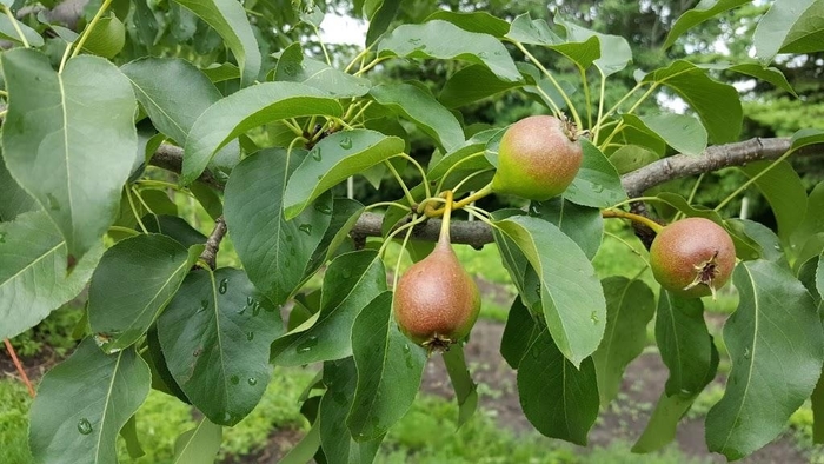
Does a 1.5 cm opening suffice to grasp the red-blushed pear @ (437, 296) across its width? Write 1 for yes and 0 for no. 0
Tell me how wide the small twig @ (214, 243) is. 0.5 cm.
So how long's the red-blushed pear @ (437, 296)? 5.3 cm.
